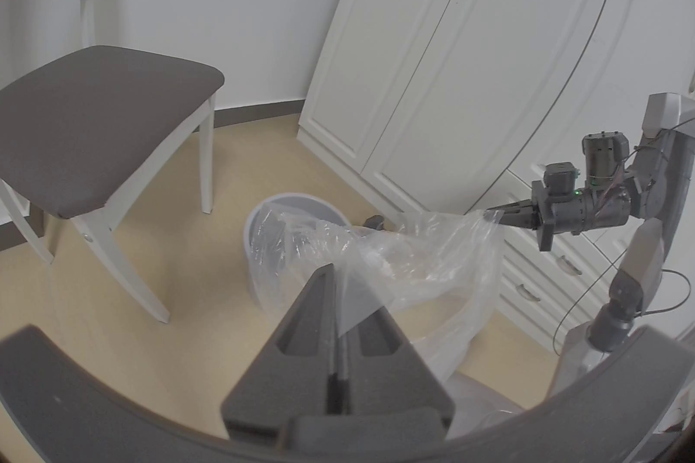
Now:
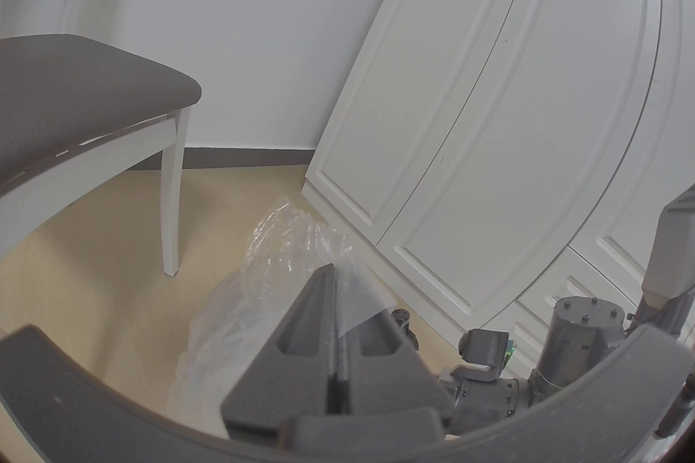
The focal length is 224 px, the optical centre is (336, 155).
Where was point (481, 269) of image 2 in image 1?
[440, 187]
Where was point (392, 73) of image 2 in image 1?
[363, 32]
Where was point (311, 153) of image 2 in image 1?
[302, 103]
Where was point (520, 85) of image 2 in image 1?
[466, 41]
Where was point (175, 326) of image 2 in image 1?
[219, 247]
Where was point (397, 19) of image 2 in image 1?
out of view
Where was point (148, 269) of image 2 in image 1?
[190, 212]
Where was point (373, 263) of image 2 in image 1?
[360, 188]
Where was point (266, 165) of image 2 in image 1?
[264, 118]
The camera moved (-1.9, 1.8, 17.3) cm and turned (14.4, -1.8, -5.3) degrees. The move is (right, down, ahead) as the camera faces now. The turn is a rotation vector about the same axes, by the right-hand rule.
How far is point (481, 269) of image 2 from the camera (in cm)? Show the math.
Same point in image 1: (440, 187)
Lens distortion: too large to triangulate
Depth ~ 47.4 cm
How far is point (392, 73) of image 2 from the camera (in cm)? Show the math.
Same point in image 1: (363, 32)
Lens distortion: too large to triangulate
Depth ~ 65.0 cm
